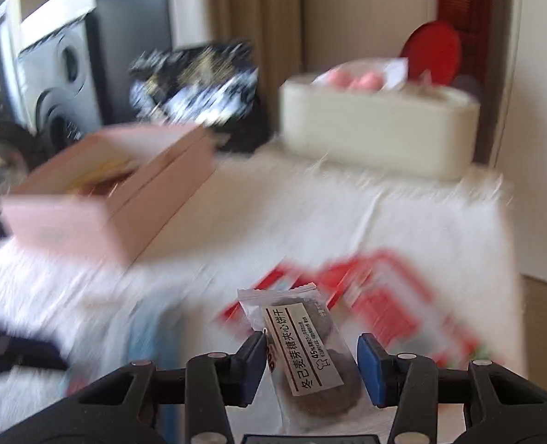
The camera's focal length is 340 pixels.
Query: what depth is pixel (476, 283) at
Result: 23.0 centimetres
Query: Tell me the distance between the camera and pixel (418, 266).
Result: 25.2 centimetres
Query: What is the distance between the camera and pixel (45, 261)?
Result: 30.6 centimetres
